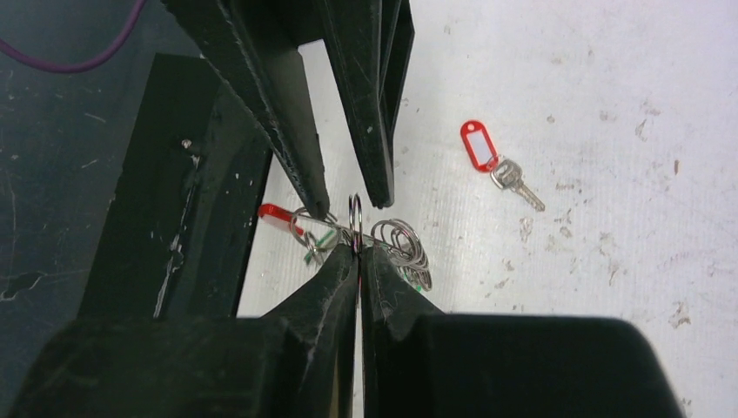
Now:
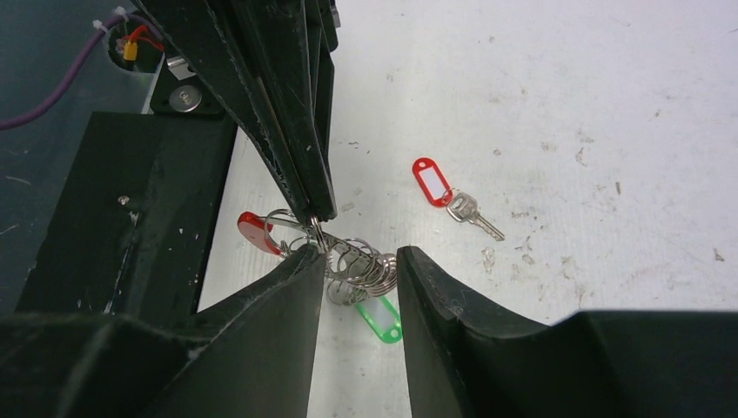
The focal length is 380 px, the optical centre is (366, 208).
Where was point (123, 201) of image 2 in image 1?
[185, 145]
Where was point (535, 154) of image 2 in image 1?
[591, 124]
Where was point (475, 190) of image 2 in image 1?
[522, 157]
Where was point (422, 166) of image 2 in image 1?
[471, 129]
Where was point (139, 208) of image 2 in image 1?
[200, 152]
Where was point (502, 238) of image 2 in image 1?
[542, 208]
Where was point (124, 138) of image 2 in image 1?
[184, 82]
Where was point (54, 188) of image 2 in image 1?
[125, 127]
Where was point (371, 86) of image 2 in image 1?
[426, 38]
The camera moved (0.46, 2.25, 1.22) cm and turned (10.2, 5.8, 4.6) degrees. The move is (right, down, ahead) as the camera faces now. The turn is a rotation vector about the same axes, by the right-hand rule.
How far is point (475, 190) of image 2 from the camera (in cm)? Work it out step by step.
In image 1: (522, 157)
Lens distortion: small
With the camera's turn undone = (522, 157) rotated by (-10.2, -5.8, -4.6) degrees = (476, 215)
Disparity in y = 215 - 190 = 25 px
Pixels from centre = 215 - 208 = 7 px
Depth = (focal length * move down - pixels from centre * move ahead) / disparity = (380 * 2.25 - 7 * 1.22) / 25 = (855 - 8.54) / 25 = 846.46 / 25 = 33.9 cm
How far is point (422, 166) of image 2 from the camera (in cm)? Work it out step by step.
In image 1: (471, 129)
Lens distortion: small
With the camera's turn undone = (471, 129) rotated by (-10.2, -5.8, -4.6) degrees = (425, 192)
Disparity in y = 192 - 166 = 26 px
Pixels from centre = 192 - 208 = -16 px
Depth = (focal length * move down - pixels from centre * move ahead) / disparity = (380 * 2.25 - (-16) * 1.22) / 26 = (855 - (-19.52)) / 26 = 874.52 / 26 = 33.6 cm
